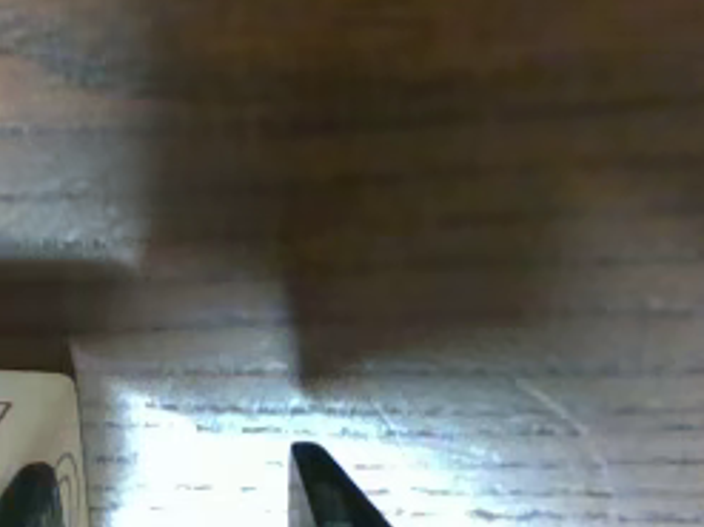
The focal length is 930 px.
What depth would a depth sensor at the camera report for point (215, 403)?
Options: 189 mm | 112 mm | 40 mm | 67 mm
112 mm
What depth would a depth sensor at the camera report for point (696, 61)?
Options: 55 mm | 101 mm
101 mm
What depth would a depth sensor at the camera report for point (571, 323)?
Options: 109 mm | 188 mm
109 mm
